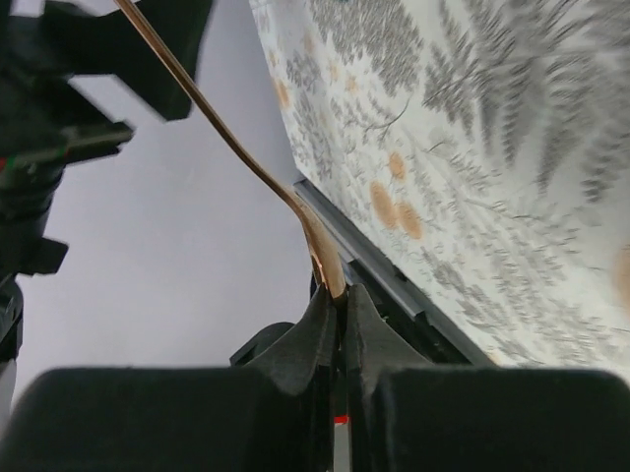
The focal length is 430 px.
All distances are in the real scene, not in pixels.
As the crow flies, pixel (355, 326) to pixel (212, 181) is 524 millimeters.
Of the utensil at (321, 258) and pixel (350, 200), the one with the larger depth is pixel (350, 200).
The range from the camera to pixel (275, 331) is 388 millimeters.
Measured in 3D, the distance from the utensil at (321, 258) to pixel (297, 364) is 61 millimeters.
In the depth comparison of pixel (212, 181) and pixel (589, 79), the closer one is pixel (589, 79).
Pixel (297, 364) sits 80 millimeters from the camera.
